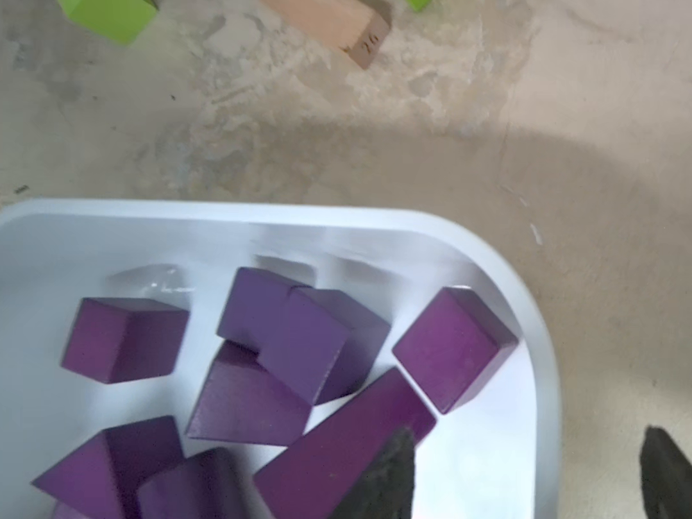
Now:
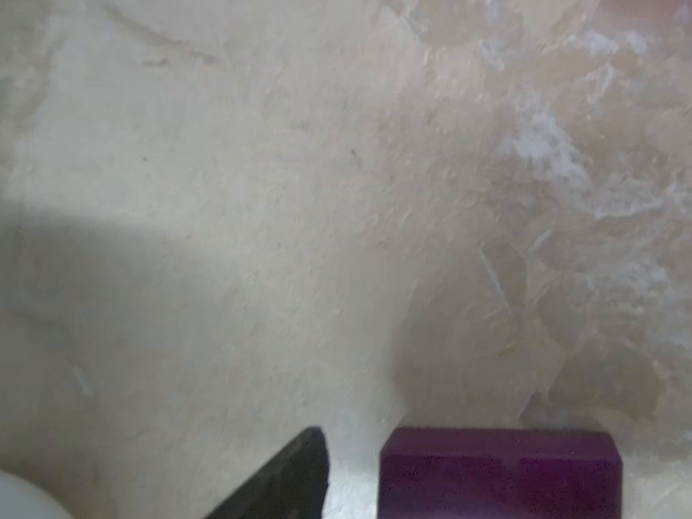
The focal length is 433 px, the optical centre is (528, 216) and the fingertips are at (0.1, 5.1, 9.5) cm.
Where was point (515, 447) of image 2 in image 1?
out of view
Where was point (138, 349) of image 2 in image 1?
[572, 217]
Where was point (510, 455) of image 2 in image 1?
out of view
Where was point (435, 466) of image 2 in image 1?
out of view
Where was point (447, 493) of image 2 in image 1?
out of view
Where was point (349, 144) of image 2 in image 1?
out of view
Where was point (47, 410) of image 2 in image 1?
[513, 249]
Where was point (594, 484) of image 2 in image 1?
out of view
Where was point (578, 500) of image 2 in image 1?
out of view
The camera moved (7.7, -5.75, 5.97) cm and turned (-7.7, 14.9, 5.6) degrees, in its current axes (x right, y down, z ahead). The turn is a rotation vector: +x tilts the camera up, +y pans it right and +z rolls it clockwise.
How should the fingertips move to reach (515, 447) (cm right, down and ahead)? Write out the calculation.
Same point in image 1: out of view, so can't triangulate
Depth by eye ≈ 10.9 cm
Right of the camera ≈ -0.3 cm
Down from the camera ≈ 5.4 cm
Offset = (right, down, depth) − fingertips = (-0.3, 5.4, 10.9) − (0.1, 5.1, 9.5) = (-0.4, 0.3, 1.4) cm
Between the fingers? maybe
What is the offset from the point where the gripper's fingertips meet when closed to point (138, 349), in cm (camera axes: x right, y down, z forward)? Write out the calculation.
Same point in image 1: (572, 217)
Lens distortion: small
Without the rotation = (572, 217) rotated by (7.7, -14.9, -5.6) degrees = (456, 159)
Disparity in x = 456 − 138 = 318 px
Pixels from centre = 456 − 528 = -72 px
Depth = (focal length × move right − pixels from centre × move ahead) ÷ disparity = (433 × 7.7 − (-72) × 5.97) ÷ 318 = (3334.1 − (-429.84)) ÷ 318 = 3763.94 ÷ 318 = 11.8 cm
Right of the camera ≈ -10.7 cm
Down from the camera ≈ 3.4 cm
Offset = (right, down, depth) − fingertips = (-10.7, 3.4, 11.8) − (0.1, 5.1, 9.5) = (-10.8, -1.7, 2.3) cm
Between the fingers? no
